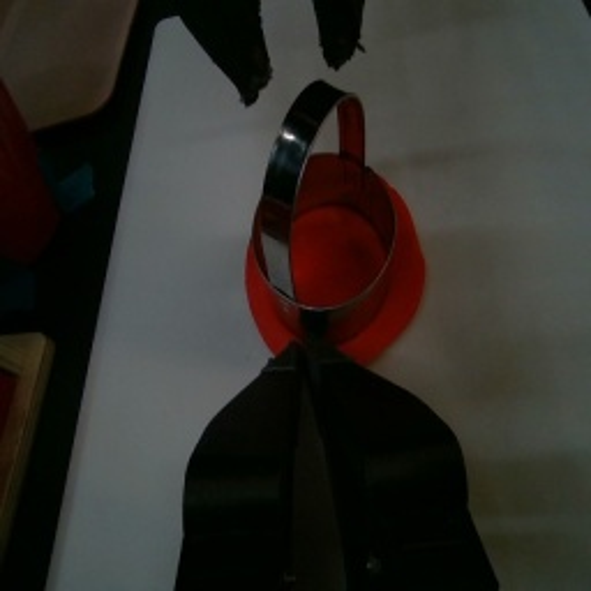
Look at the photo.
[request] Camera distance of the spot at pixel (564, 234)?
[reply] about 15.3 centimeters
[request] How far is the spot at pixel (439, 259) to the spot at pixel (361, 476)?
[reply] about 10.5 centimeters
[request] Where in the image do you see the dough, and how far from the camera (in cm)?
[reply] (391, 289), 14.9 centimeters
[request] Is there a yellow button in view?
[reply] no
